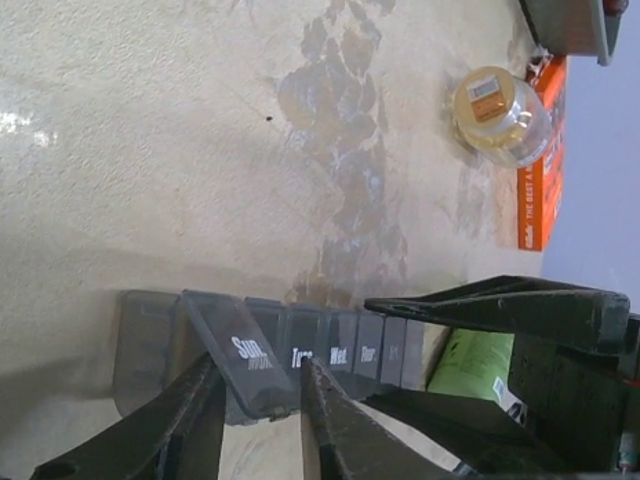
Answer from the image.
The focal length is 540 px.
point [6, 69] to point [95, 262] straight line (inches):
2.0
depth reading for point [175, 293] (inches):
6.7
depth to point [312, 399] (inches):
4.2
